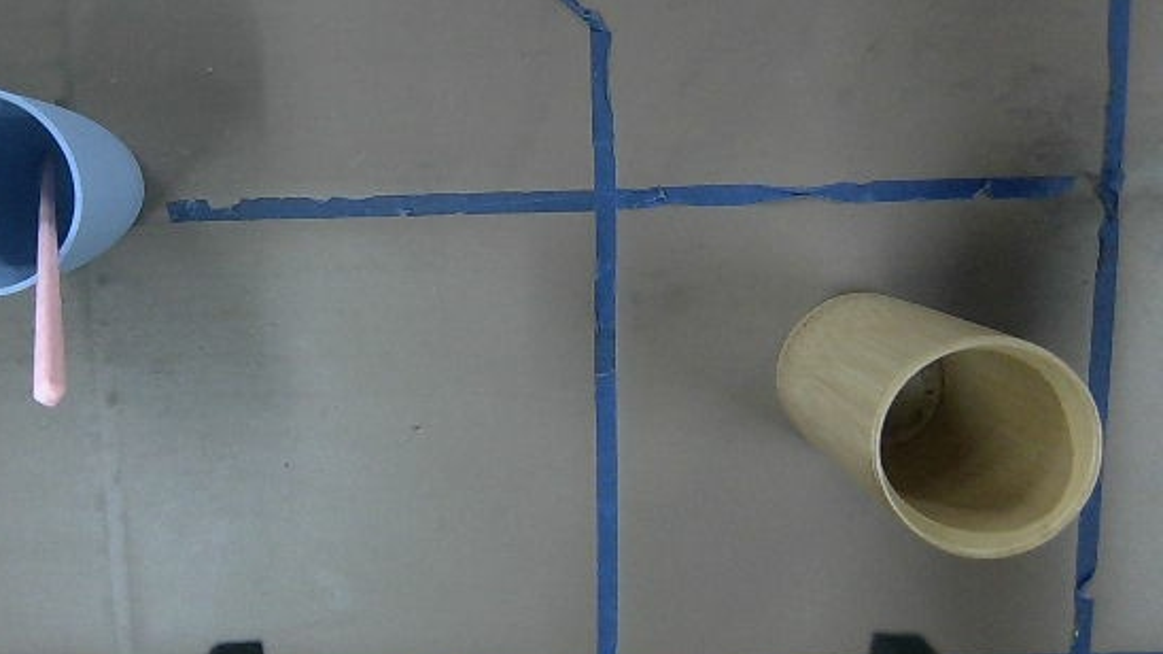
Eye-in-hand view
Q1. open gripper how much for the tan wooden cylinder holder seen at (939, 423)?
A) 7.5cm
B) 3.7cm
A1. A) 7.5cm

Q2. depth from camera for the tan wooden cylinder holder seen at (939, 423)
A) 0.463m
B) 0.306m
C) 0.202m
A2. A) 0.463m

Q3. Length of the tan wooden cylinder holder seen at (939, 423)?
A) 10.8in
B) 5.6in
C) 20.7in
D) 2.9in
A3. B) 5.6in

